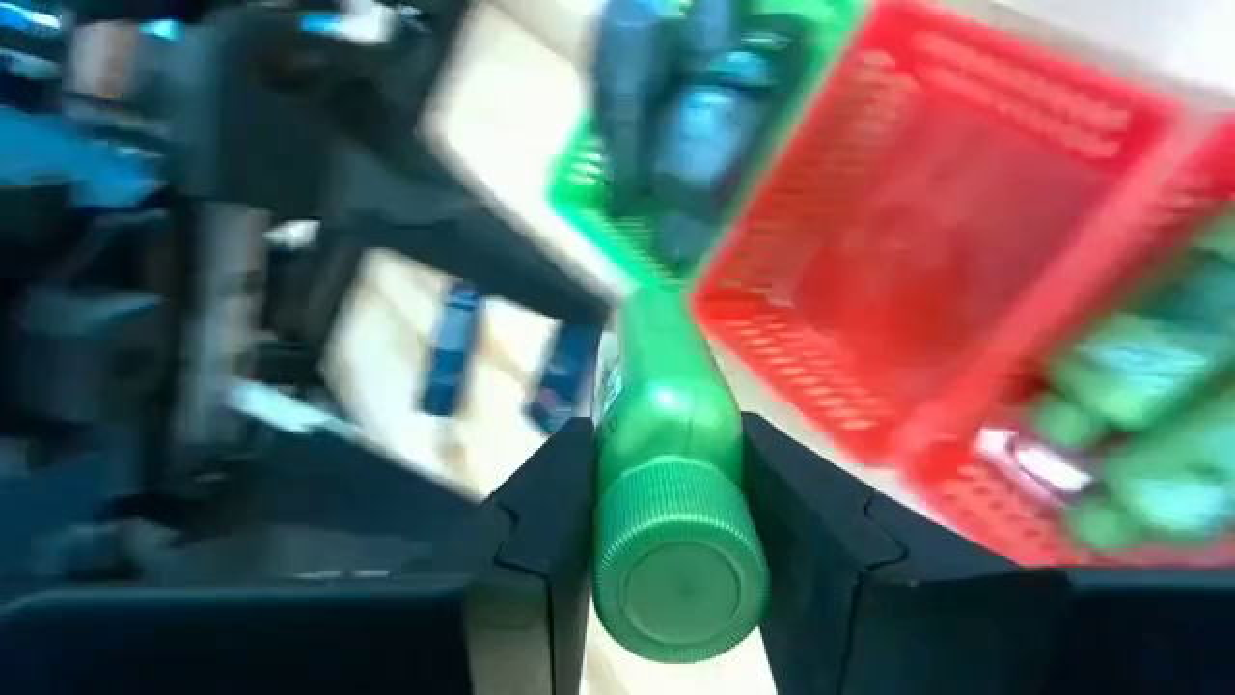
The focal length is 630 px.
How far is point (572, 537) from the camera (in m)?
0.067
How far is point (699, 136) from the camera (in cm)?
26.3
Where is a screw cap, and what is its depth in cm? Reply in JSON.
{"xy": [664, 560], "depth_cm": 7.6}
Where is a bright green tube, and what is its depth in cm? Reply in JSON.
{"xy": [664, 394], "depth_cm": 9.4}
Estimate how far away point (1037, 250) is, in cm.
25.5
